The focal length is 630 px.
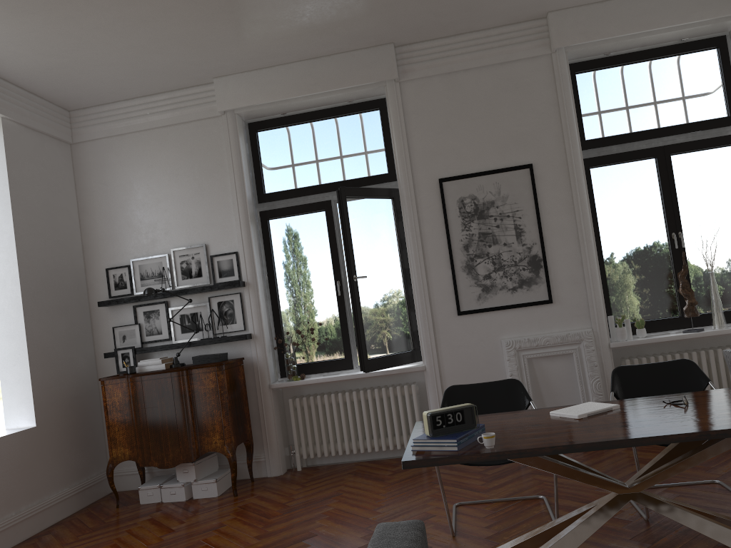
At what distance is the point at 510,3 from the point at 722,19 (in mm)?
1970

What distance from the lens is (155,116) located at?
255 inches

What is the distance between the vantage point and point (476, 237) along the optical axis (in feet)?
19.7

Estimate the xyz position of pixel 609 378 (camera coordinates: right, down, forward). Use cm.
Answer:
(223, 83, 578)

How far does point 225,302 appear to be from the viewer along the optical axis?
634cm

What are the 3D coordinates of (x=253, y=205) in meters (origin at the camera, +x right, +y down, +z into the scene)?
(-1.17, -0.85, 6.57)

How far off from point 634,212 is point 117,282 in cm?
520

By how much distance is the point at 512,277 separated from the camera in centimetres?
594

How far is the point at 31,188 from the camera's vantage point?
593 centimetres

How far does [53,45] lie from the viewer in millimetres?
5191

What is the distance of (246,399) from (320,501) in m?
1.46

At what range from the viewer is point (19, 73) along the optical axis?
5.61 m

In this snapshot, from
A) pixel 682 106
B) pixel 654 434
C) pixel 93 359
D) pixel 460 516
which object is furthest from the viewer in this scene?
pixel 93 359

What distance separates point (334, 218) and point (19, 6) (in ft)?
10.5

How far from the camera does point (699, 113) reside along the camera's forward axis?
601cm

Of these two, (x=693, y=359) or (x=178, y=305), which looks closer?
(x=693, y=359)

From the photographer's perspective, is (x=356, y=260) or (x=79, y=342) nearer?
(x=356, y=260)

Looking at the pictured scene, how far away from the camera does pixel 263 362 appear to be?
6.28 meters

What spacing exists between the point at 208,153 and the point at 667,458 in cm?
498

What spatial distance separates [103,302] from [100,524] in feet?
7.10

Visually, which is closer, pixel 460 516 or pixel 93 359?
pixel 460 516

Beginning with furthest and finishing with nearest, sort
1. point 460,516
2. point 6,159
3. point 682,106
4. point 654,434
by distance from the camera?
point 682,106 > point 6,159 > point 460,516 > point 654,434

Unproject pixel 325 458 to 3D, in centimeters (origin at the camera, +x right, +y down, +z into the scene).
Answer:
(-42, 177, 655)
